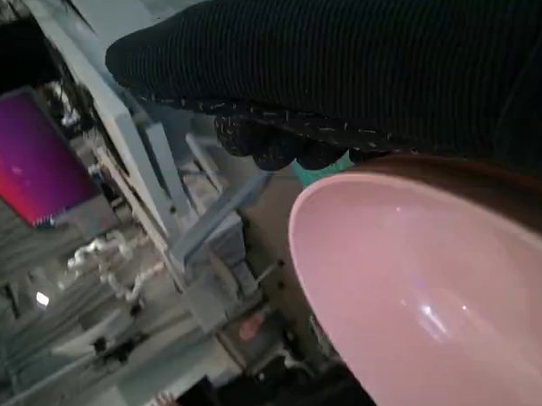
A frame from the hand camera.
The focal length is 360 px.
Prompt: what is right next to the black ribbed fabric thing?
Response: a pink bowl

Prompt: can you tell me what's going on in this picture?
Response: a dark ribbed glove or gripper cover is up against a shiny pink bowl, with a cluttered room, white framework and a glowing purple and red screen blurred behind.

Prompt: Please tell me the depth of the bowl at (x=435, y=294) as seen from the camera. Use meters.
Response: Close to 0.158 metres.

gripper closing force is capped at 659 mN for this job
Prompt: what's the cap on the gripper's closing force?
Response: 659 mN

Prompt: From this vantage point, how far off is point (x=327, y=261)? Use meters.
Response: About 0.149 metres.

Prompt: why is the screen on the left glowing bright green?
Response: it isn't green, the screen on the left is glowing purple and red.

